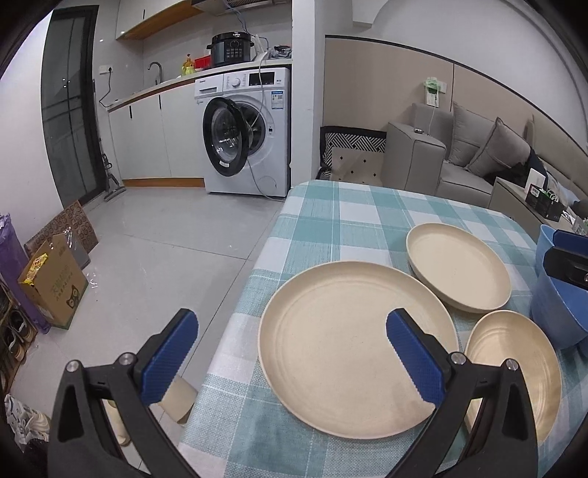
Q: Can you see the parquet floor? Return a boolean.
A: False
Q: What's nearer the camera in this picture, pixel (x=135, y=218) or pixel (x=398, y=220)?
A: Going with pixel (x=398, y=220).
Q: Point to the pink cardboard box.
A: I don't see the pink cardboard box anywhere in the frame.
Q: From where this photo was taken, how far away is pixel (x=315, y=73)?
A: I'd estimate 1018 millimetres.
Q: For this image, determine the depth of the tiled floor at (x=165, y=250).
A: Approximately 1049 millimetres.
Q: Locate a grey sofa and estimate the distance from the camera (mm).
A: (x=459, y=158), 1170 millimetres
